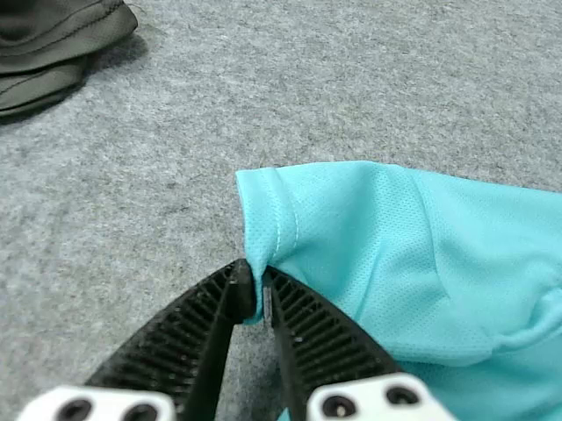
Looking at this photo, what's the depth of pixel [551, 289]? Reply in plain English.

The camera is 149 millimetres from pixel [551, 289].

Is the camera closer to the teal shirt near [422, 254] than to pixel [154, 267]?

Yes

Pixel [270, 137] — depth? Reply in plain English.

I'd say 211 millimetres.

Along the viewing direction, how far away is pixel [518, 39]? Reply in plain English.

Looks like 266 millimetres.

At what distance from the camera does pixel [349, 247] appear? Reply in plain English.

The depth is 143 millimetres.

